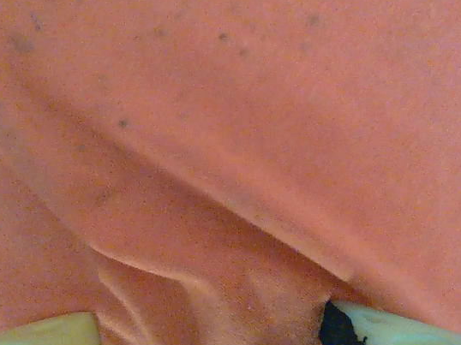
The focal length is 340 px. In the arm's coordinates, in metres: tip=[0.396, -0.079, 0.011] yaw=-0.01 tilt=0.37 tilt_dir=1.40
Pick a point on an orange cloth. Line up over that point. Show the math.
Orange cloth: pixel (189, 167)
Going straight down, the gripper lands at: (208, 318)
Gap right in the picture ≈ -0.004 m
Gap up in the picture ≈ 0.042 m
Picture right, in the arm's axes = (cos(yaw), sin(yaw)) = (cos(-0.01), sin(-0.01)) = (1.000, -0.010)
Picture up, in the arm's axes = (-sin(yaw), cos(yaw)) = (0.010, 1.000)
Move = gap right * picture right + gap up * picture up = -0.004 * (1.000, -0.010) + 0.042 * (0.010, 1.000) = (-0.004, 0.042) m
Target = tip + move = (0.396, -0.079) + (-0.004, 0.042) = (0.392, -0.037) m
Length of the move = sqrt((-0.004)^2 + 0.042^2) = 0.042 m
Lined up before the move (within 0.02 m)? 0.042 >= 0.02, so no
